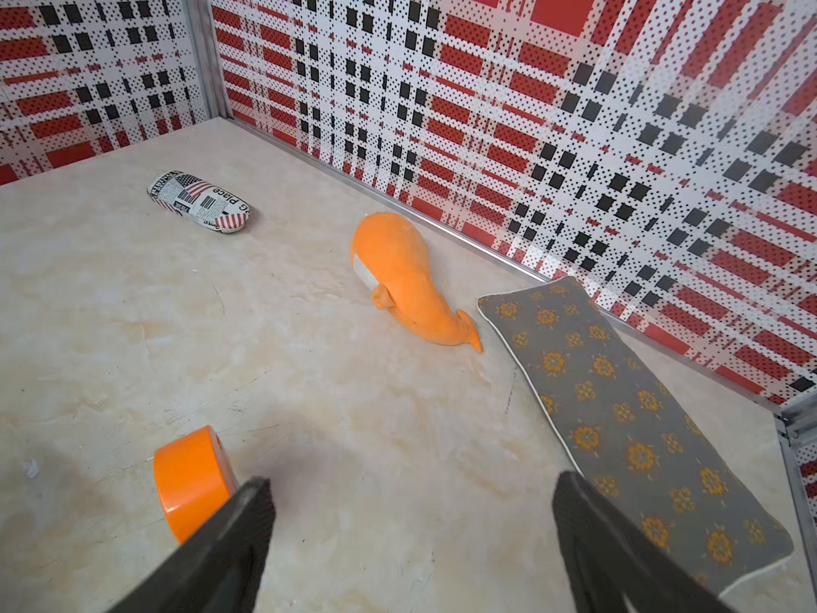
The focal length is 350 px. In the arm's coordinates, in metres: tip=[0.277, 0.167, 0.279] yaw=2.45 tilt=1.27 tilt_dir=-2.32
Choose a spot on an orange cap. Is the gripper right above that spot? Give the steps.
Orange cap: pixel (191, 479)
Going straight down, the gripper lands: below the image
Error right in the image ~ -0.109 m
Error up in the image ~ 0.047 m
Image right, in the arm's axes = (cos(yaw), sin(yaw)) = (cos(2.45), sin(2.45)) = (-0.770, 0.638)
Image up, in the arm's axes = (-sin(yaw), cos(yaw)) = (-0.638, -0.770)
Move = error right * image right + error up * image up = -0.109 * (-0.770, 0.638) + 0.047 * (-0.638, -0.770) = (0.054, -0.106) m
Goal = tip + move = (0.277, 0.167) + (0.054, -0.106) = (0.331, 0.061) m
Distance to move = sqrt(0.054**2 + (-0.106)**2) = 0.119 m
Lined up (within 0.02 m)? 0.119 >= 0.02, so no
